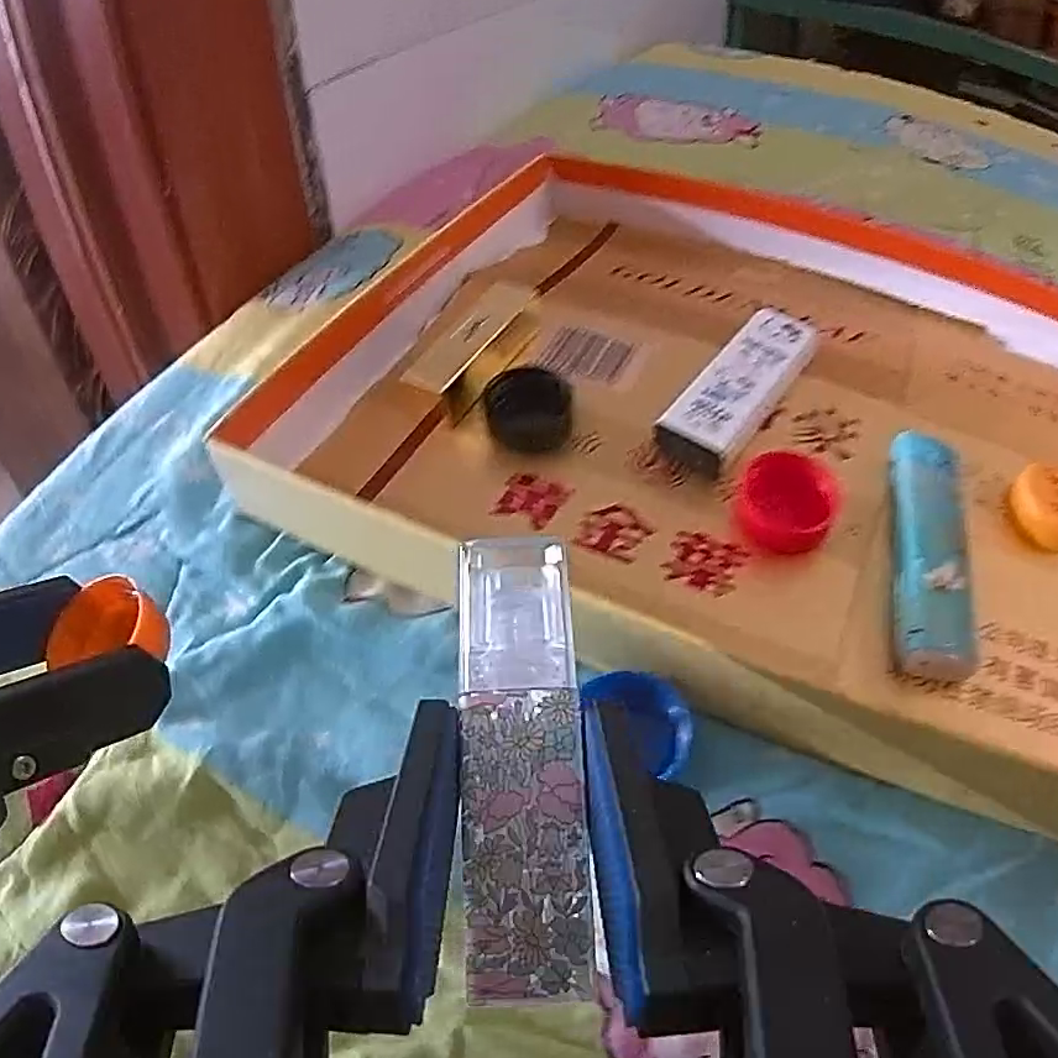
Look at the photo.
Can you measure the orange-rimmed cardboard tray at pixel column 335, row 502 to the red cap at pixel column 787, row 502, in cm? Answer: ~13.1 cm
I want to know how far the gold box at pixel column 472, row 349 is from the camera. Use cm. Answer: 25.0 cm from the camera.
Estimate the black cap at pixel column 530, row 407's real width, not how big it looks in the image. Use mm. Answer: Probably around 30 mm.
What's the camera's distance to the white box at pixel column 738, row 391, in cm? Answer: About 23.7 cm.
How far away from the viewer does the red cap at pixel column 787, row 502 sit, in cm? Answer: Around 21.9 cm.
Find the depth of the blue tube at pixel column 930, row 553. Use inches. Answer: It's roughly 7.6 in from the lens.
